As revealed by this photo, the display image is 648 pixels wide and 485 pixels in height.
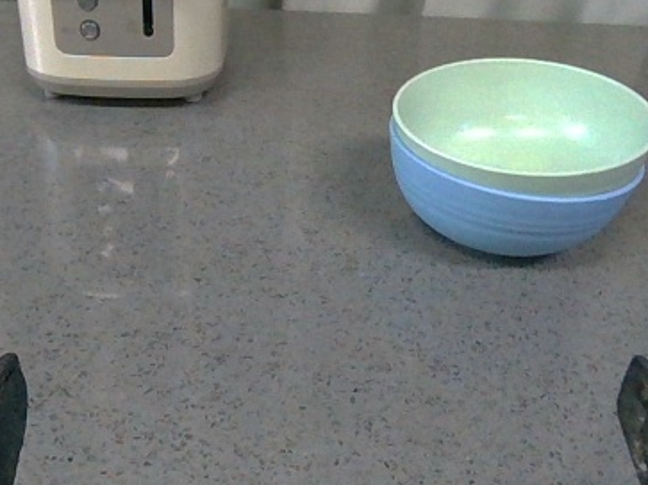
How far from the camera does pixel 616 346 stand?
13.72 inches

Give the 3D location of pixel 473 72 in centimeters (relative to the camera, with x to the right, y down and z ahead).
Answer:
(9.1, -10.4, 44.4)

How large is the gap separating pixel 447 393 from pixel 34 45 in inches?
14.78

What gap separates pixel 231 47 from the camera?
66.2 centimetres

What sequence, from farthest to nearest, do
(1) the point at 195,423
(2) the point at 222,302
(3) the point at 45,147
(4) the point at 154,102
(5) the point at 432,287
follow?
(4) the point at 154,102 → (3) the point at 45,147 → (5) the point at 432,287 → (2) the point at 222,302 → (1) the point at 195,423

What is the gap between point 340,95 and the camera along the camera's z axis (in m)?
0.58

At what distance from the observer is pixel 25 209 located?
398mm

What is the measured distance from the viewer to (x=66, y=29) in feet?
1.58

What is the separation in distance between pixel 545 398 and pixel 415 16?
566 mm

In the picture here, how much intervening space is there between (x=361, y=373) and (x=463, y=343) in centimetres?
5.4

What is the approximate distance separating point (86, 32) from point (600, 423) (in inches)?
15.69

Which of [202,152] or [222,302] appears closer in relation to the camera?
[222,302]

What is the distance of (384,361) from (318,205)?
0.13m

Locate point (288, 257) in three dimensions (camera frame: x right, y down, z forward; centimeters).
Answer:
(-2.0, 0.8, 38.2)

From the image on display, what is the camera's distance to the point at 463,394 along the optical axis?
12.23 inches

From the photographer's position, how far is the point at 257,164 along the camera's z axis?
467 millimetres

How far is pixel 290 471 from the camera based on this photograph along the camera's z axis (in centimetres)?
26.7

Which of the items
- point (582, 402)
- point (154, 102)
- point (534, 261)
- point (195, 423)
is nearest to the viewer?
point (195, 423)

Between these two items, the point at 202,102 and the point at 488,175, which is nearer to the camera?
the point at 488,175

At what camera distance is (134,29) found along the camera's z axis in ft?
1.59

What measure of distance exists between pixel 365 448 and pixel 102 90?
349 millimetres

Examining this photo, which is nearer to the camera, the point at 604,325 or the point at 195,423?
the point at 195,423

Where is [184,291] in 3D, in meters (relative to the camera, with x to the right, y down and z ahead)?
(-0.069, 0.024, 0.349)
